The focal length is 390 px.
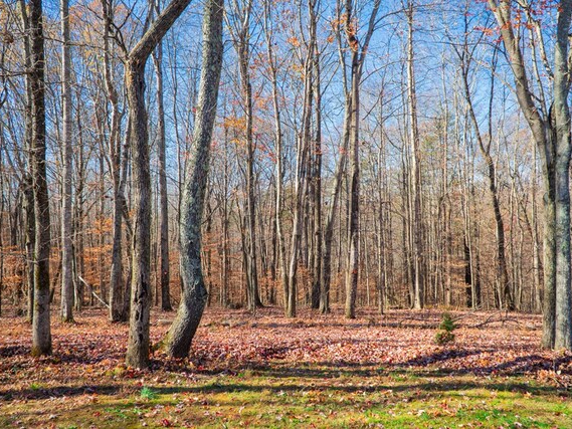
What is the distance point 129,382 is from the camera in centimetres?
566

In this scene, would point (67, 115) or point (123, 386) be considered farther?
point (67, 115)

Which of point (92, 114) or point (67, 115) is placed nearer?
point (67, 115)

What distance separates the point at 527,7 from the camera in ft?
23.3

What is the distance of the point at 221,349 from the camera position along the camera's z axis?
7.55 metres

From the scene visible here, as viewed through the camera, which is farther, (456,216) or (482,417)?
(456,216)

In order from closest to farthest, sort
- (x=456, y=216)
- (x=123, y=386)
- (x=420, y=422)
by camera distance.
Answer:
(x=420, y=422) → (x=123, y=386) → (x=456, y=216)

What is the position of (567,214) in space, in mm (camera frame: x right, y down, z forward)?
(4765, 1, 6592)

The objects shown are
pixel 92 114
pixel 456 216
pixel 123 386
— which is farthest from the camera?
pixel 456 216

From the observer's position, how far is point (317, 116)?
50.5 feet

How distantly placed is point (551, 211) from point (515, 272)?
21.4m

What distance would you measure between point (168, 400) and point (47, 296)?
10.4 ft

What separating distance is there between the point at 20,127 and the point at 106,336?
9740 millimetres

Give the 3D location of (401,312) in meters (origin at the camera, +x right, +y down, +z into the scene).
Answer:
(4.53, 3.86, 15.36)

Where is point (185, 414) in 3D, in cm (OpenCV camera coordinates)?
(-116, 232, 458)

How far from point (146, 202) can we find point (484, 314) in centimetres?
1370

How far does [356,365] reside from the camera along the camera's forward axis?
6.83 m

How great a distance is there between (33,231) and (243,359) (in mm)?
4502

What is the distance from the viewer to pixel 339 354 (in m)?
7.45

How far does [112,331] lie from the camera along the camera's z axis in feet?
32.0

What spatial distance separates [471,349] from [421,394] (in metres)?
2.86

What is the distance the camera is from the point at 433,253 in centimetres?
2548

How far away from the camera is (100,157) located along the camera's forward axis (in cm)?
1637
